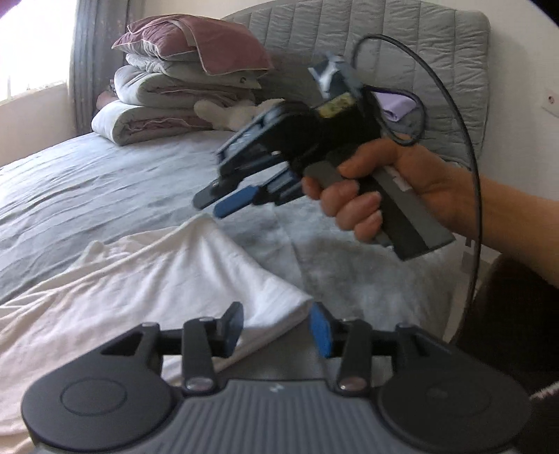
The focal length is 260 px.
<question>how much further is the plush toy near (238, 112) than the grey bed sheet near (105, 182) from the cam
A) 346 mm
B) 493 mm</question>
<answer>A) 346 mm</answer>
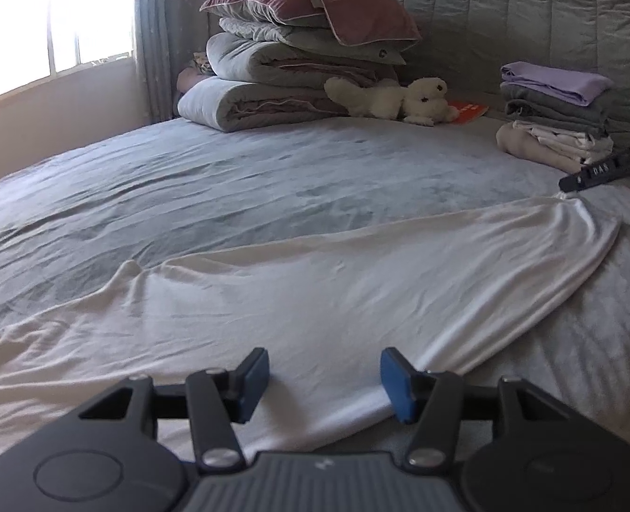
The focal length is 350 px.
<question>how much further is the spot at pixel (526, 22) than the white garment near (328, 289) from the cam
A) 217 mm
B) 471 mm</question>
<answer>B) 471 mm</answer>
